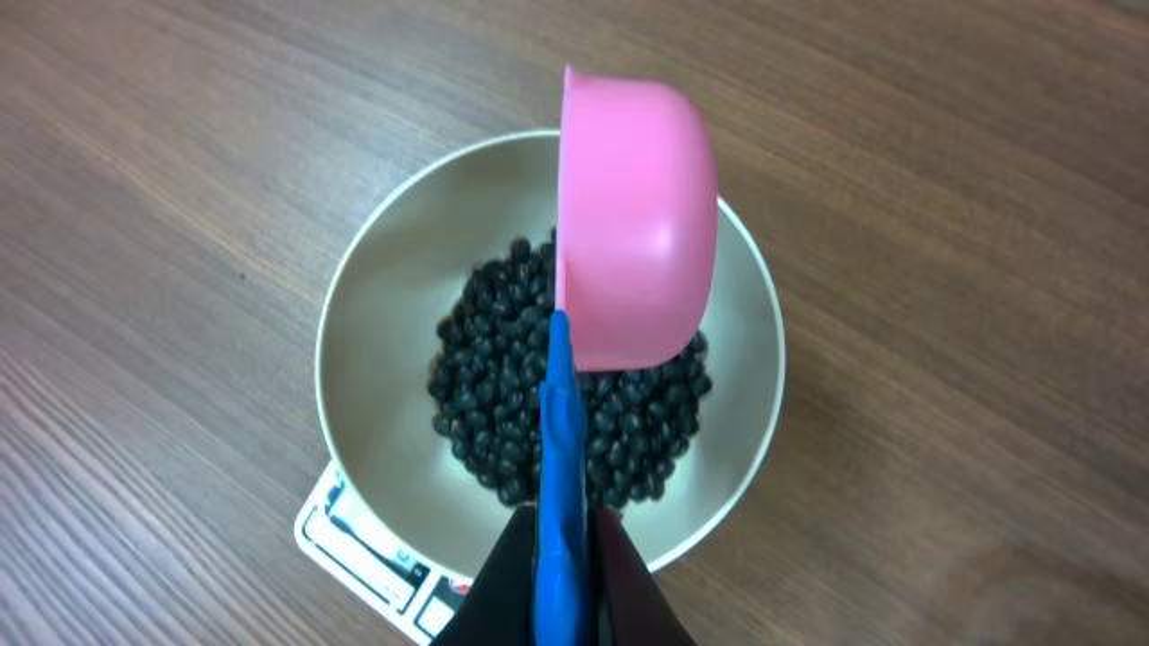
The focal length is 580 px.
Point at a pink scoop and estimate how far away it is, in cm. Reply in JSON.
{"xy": [636, 158], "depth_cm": 13.0}
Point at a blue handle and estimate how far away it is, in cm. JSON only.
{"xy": [564, 558], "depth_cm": 6.9}
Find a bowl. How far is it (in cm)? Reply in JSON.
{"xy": [476, 200], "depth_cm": 24.6}
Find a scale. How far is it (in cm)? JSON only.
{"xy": [345, 539], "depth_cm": 28.3}
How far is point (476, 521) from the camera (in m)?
0.232
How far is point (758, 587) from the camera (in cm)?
27.2
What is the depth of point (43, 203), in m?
0.373
